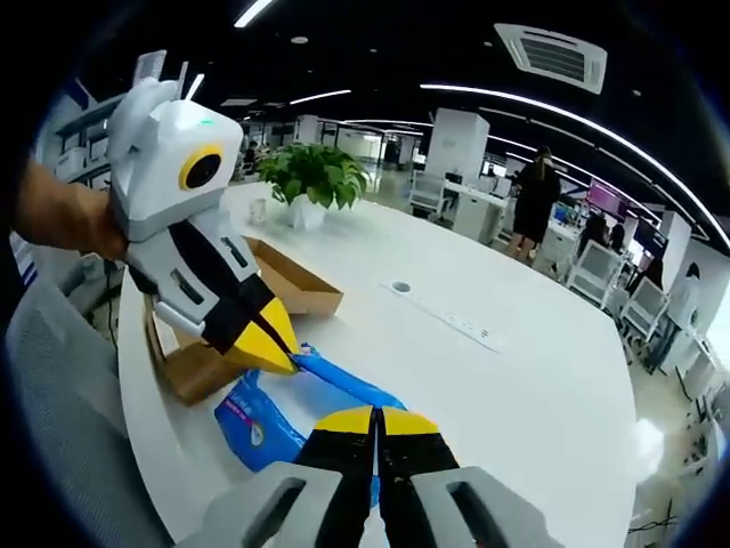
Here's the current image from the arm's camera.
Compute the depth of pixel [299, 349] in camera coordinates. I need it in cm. ~15.6 cm
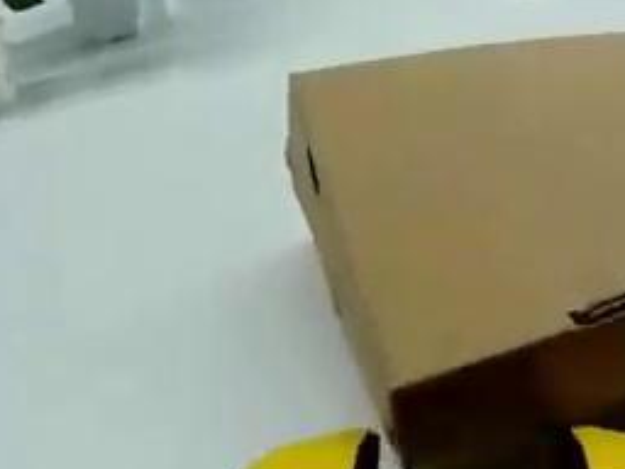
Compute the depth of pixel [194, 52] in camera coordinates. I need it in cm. ~47.0 cm
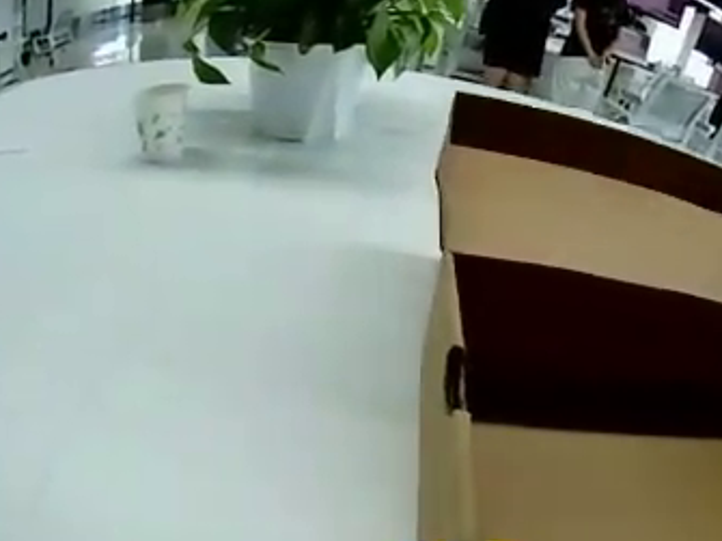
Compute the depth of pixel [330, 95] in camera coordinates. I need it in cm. ~52.8 cm
